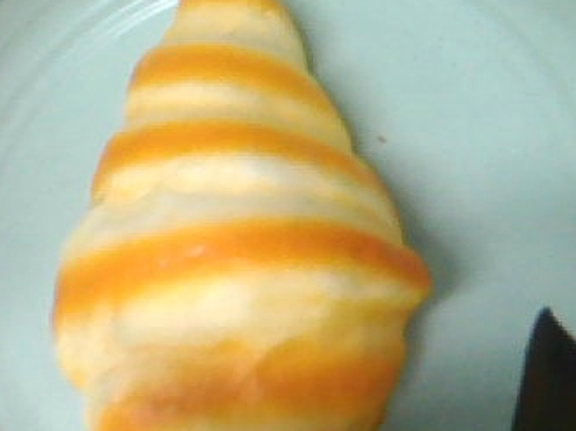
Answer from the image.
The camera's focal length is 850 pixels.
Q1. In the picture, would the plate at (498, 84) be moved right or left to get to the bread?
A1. left

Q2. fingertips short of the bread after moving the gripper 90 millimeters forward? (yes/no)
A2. no

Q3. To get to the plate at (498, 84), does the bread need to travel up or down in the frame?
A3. up

